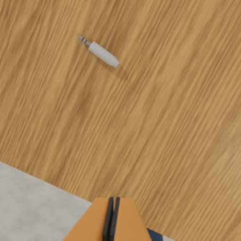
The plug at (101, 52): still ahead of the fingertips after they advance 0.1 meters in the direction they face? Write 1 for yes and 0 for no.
1

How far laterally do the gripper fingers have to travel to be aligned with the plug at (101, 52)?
left: 1.1 inches

